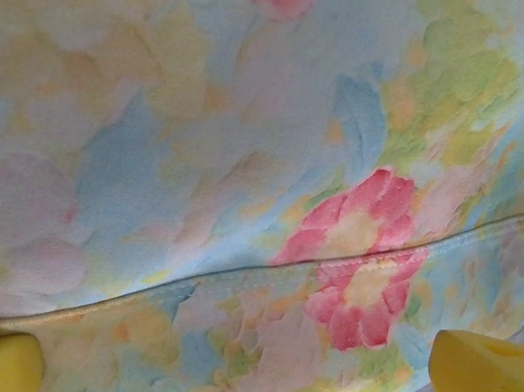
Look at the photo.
gripper-frame up/down to the cloth at (200,163) ... up by 4 cm
sensor-to-cloth at (200,163) distance ... 9 cm
